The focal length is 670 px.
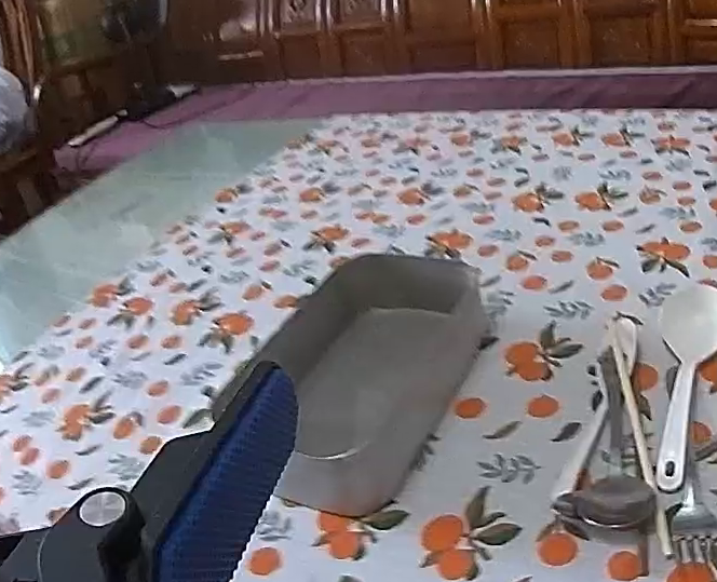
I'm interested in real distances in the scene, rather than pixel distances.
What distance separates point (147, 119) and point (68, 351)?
1399 millimetres

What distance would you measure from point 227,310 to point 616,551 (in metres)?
0.42

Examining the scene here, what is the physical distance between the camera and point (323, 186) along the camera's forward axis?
2.744 ft

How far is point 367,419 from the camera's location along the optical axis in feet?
1.50

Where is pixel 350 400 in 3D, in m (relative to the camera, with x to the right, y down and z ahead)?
(-0.008, 0.079, 0.481)

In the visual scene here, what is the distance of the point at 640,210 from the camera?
0.60 m

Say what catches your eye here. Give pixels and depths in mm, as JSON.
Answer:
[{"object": "white spoon", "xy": [689, 356], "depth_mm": 408}, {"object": "fork", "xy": [695, 512], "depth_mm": 318}]

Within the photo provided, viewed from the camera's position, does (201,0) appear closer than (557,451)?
No

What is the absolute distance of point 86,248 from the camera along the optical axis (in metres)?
0.86

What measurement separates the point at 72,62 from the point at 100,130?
32.8cm

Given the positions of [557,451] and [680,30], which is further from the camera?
[680,30]

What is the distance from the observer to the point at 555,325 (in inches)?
19.47

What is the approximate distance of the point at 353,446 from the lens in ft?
1.45

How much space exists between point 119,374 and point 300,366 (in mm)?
194

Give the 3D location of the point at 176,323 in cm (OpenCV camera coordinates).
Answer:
(-18.0, 3.5, 63.9)

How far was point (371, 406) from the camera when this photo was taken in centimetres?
47.0

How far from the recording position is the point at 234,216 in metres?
0.82

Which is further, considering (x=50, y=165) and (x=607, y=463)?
(x=50, y=165)
